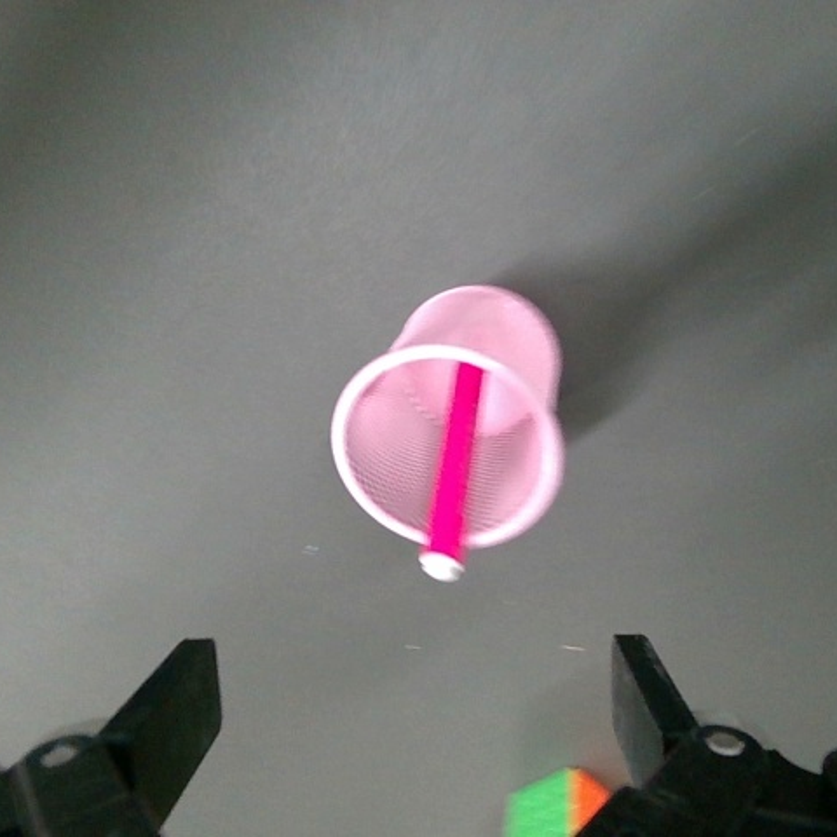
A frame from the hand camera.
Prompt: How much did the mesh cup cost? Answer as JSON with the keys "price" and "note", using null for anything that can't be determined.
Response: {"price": null, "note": "The price can't be told from the photo."}

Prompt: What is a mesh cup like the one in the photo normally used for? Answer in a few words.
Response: Holding pens and pencils

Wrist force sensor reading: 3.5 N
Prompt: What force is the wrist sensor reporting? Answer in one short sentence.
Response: The wrist sensor is reporting 3.5 N.

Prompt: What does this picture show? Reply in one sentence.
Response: A pink mesh cup holding a bright pink, white-tipped marker-like stick sits on a grey surface, with black gripper fingers and part of a green and orange block at the bottom edge.

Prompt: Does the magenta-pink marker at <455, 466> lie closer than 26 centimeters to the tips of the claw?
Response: yep

